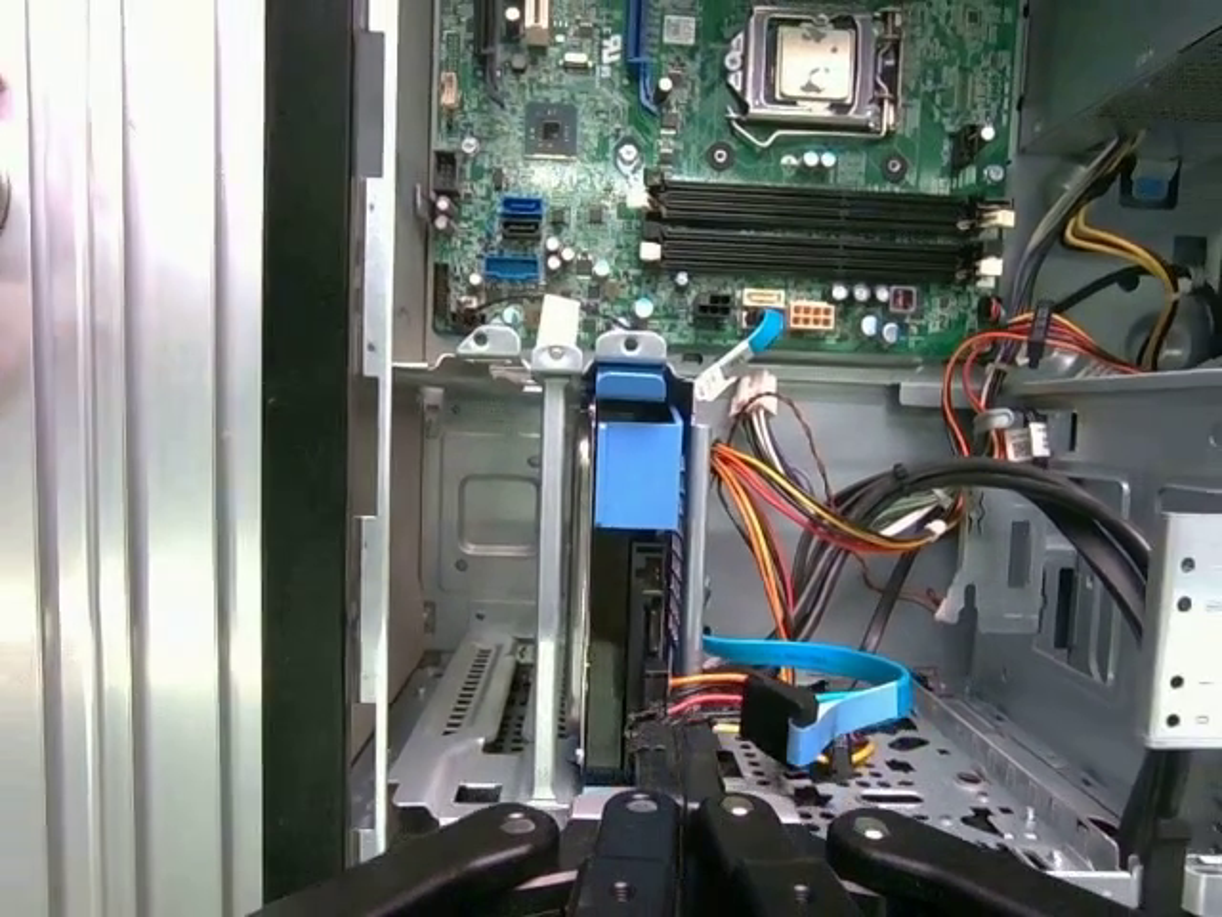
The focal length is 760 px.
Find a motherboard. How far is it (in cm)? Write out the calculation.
Location: (690, 167)
Opposite edges: (432, 179), (1005, 179)
Span in the image = 1005 − 432 = 573 px
Physical span ≈ 24.9 cm
Distance from the camera = focal length × physical span / span in the image = 760 × 24.9 / 573 = 33.0 cm
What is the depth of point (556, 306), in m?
0.28
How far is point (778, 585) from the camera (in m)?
0.28
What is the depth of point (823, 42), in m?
0.32
